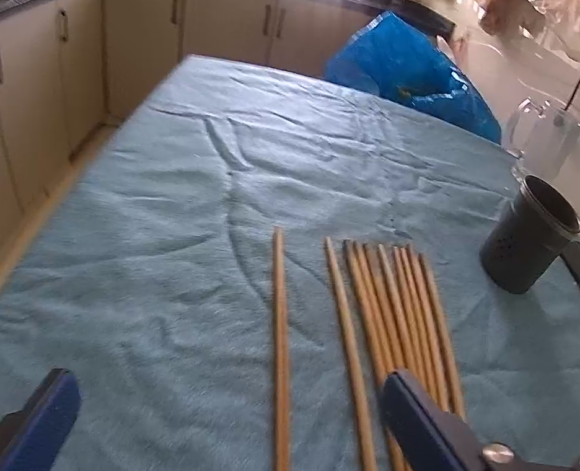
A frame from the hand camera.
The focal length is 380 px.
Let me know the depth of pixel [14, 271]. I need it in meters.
0.228 m
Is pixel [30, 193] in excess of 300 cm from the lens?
no
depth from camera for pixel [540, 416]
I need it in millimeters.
254 mm
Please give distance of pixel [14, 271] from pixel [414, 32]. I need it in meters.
0.917 m
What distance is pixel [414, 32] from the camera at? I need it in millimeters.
790 mm
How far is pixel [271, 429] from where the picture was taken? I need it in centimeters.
20.4 cm
